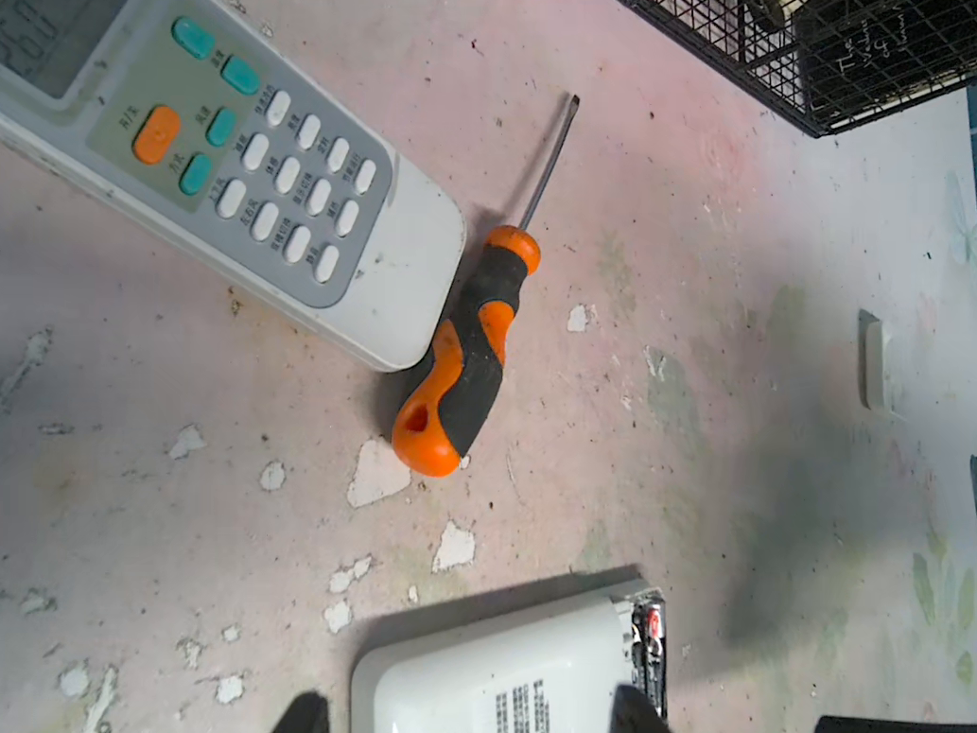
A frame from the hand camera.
Input: To centre the white remote control in the photo, should the camera be panned left or right?
Output: Left
Input: To find the white remote control in a copy of this photo flipped top-to-bottom, should you look on the left or right?
Output: Left
